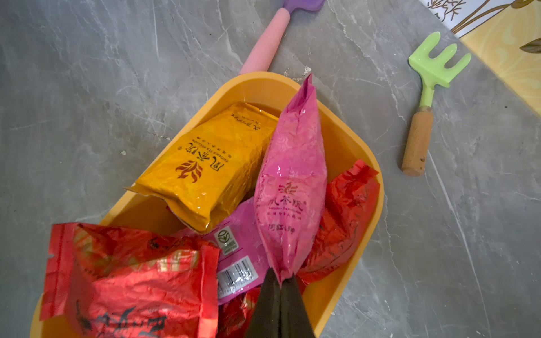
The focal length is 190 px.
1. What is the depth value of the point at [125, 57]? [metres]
Close to 0.197 metres.
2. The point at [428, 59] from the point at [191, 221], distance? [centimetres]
Looks like 34.9 centimetres.
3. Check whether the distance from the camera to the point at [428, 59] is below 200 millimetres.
No
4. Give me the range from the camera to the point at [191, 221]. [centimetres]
It's roughly 11.2 centimetres from the lens.
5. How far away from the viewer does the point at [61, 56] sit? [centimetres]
The camera is 18.5 centimetres from the point at [61, 56].
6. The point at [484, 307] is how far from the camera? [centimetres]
Approximately 24.8 centimetres.
